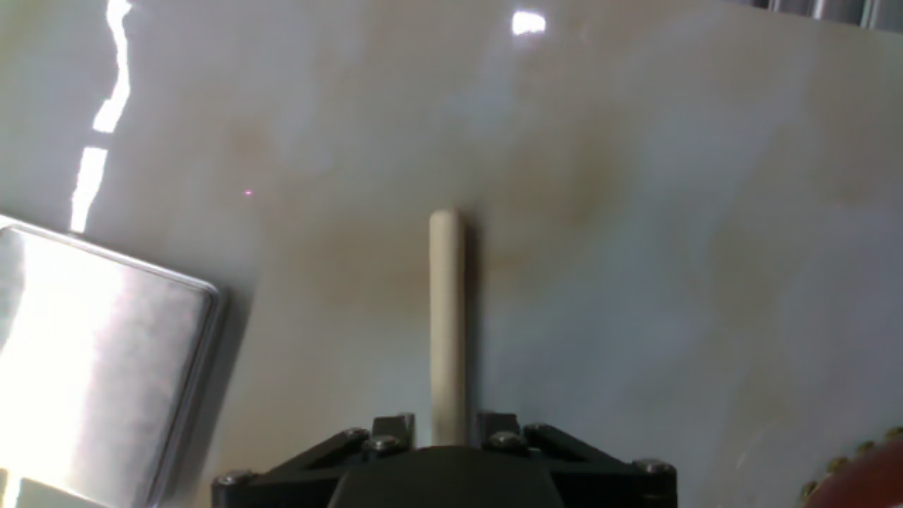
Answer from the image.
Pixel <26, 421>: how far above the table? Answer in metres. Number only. 0.017
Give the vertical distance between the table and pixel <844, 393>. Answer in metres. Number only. 0.000
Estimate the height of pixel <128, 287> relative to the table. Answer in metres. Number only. 0.016
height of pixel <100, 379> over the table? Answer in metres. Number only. 0.017
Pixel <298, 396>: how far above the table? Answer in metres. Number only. 0.000
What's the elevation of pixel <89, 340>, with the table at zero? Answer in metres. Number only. 0.017
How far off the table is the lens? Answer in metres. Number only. 0.279
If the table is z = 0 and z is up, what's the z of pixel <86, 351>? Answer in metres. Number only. 0.017
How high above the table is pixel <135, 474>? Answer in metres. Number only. 0.016
